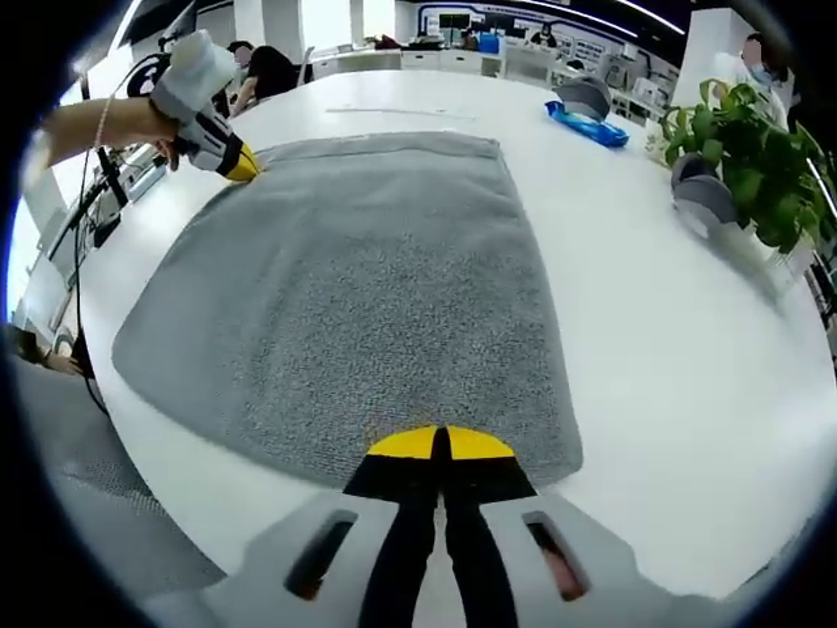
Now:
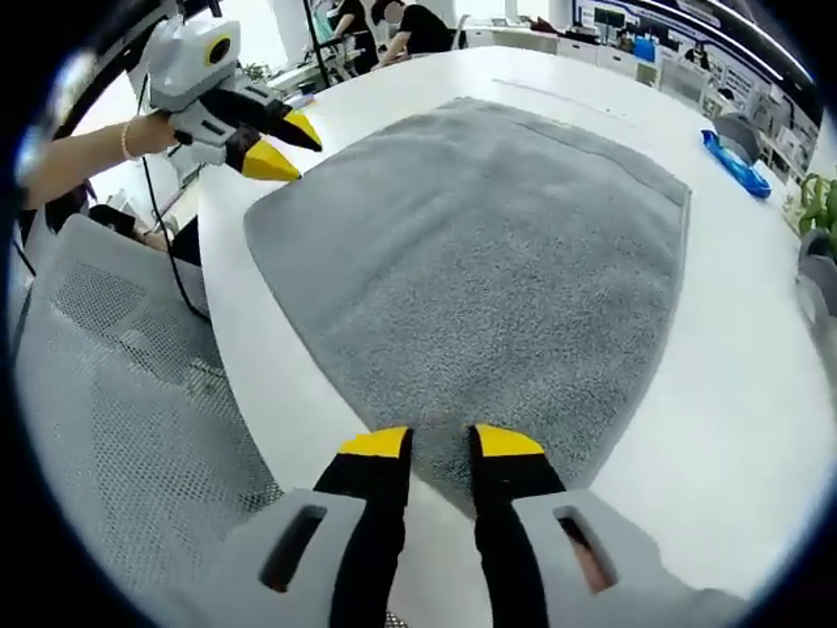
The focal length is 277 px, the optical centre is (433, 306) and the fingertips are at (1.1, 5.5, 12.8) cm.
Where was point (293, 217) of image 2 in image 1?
[157, 330]
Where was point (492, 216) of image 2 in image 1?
[339, 243]
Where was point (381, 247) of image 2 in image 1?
[252, 322]
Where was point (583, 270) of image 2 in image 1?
[442, 248]
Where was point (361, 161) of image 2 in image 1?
[194, 249]
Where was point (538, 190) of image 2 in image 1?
[364, 203]
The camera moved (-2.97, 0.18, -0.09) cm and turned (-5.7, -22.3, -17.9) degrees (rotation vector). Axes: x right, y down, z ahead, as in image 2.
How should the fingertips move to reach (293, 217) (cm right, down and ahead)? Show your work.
In image 1: (157, 330)
Lens distortion: too large to triangulate
Depth by eye ≈ 22.8 cm
Right of the camera ≈ -13.2 cm
Down from the camera ≈ -8.3 cm
Offset = (right, down, depth) - fingertips = (-13.2, -8.3, 22.8) - (1.1, 5.5, 12.8) = (-14.3, -13.8, 10.0) cm
Between the fingers? no
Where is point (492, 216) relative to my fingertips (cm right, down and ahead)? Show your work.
In image 1: (339, 243)
Lens distortion: too large to triangulate
Depth by eye ≈ 18.9 cm
Right of the camera ≈ 4.3 cm
Down from the camera ≈ -6.4 cm
Offset = (right, down, depth) - fingertips = (4.3, -6.4, 18.9) - (1.1, 5.5, 12.8) = (3.2, -11.9, 6.1) cm
Between the fingers? no
